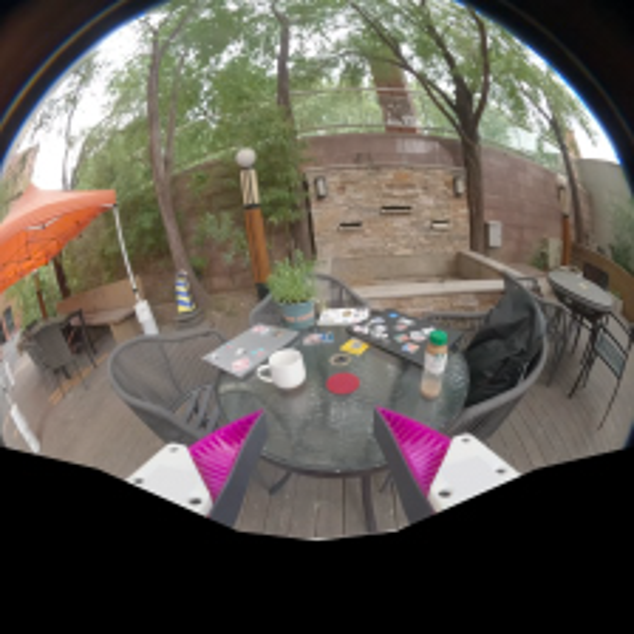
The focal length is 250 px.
Who is nearer to the camera, point (241, 281) or the stone wall at (383, 205)? Write "NOT_FOUND" for anything that's not in the picture.
The stone wall at (383, 205).

How much is the distance from point (448, 363) to the small red coaster at (346, 383)? Write "NOT_FOUND" for anything that's not in the picture.
0.31 m.

How far apart are point (309, 120) and point (202, 281) in real space, point to point?
3.23 m.

At which pixel can you see the potted plant, and how far away, in metres? Write "NOT_FOUND" for anything that's not in the picture.
(292, 284), 0.94 m

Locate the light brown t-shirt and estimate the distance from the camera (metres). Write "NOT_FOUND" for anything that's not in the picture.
NOT_FOUND

Point (191, 366) vs point (290, 154): is the first one farther from the camera? Return a boolean.
False

